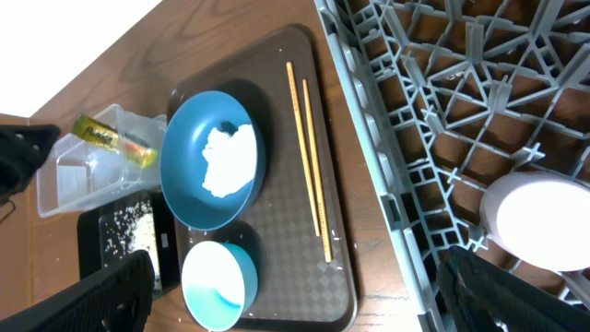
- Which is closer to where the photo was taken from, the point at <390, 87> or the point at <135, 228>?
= point at <390, 87>
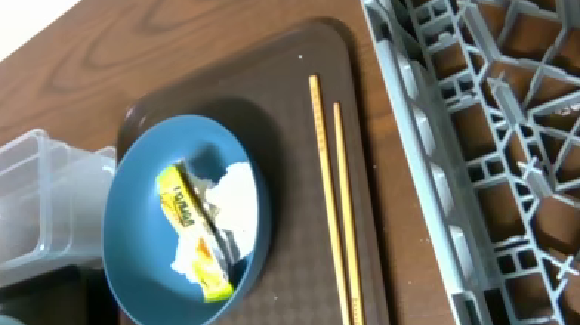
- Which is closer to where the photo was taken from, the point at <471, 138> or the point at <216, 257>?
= point at <471, 138>
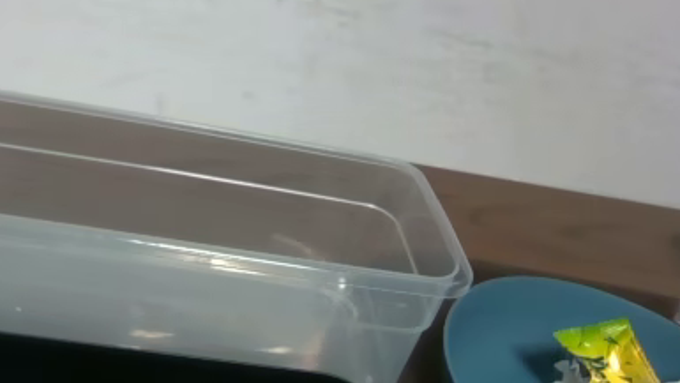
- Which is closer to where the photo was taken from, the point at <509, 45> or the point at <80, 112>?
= point at <80, 112>
